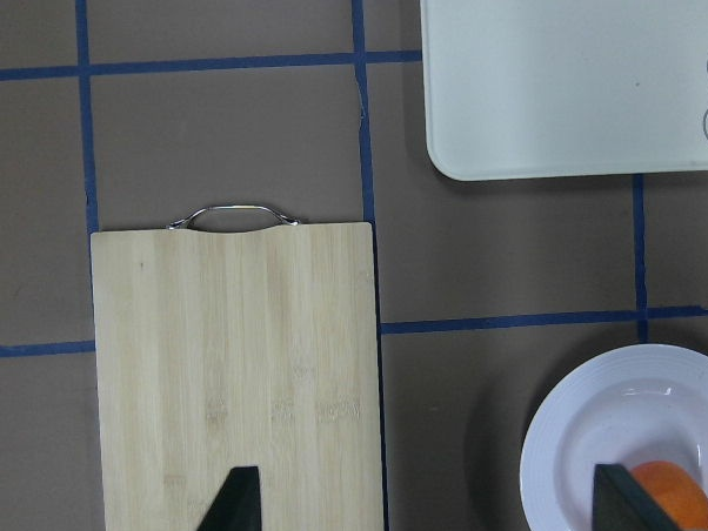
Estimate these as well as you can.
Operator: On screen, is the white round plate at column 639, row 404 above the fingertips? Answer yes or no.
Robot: yes
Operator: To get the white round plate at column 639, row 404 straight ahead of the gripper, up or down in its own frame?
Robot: down
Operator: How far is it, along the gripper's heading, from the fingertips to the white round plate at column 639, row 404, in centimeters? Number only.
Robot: 31.5
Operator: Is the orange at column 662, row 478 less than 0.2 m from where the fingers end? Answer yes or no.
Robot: no
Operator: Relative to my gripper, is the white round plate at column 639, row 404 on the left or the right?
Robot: right
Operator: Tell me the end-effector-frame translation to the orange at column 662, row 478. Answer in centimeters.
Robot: 21.8 to the right, then 13.5 down, then 27.6 forward
